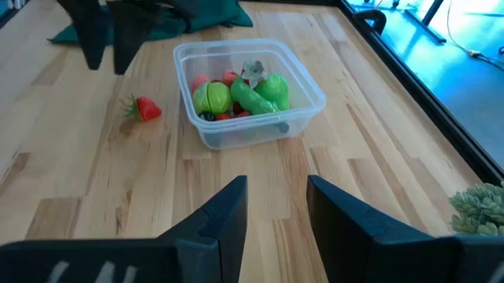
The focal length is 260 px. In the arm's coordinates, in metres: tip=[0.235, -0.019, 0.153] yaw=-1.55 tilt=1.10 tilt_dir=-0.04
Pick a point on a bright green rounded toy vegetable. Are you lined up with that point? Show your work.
Bright green rounded toy vegetable: at (254, 103)
Spot straight below the gripper: below the picture
Gap right in the picture ≈ 0.000 m
Gap up in the picture ≈ 0.209 m
Picture right, in the arm's axes = (cos(yaw), sin(yaw)) = (cos(-1.55), sin(-1.55)) = (0.021, -1.000)
Picture up, in the arm's axes = (-sin(yaw), cos(yaw)) = (1.000, 0.021)
Move = gap right * picture right + gap up * picture up = 0.000 * (0.021, -1.000) + 0.209 * (1.000, 0.021) = (0.209, 0.004) m
Target = tip + move = (0.235, -0.019) + (0.209, 0.004) = (0.444, -0.015) m
Distance to move = sqrt(0.209^2 + 0.004^2) = 0.209 m
Lined up (within 0.02 m)? 0.209 >= 0.02, so no
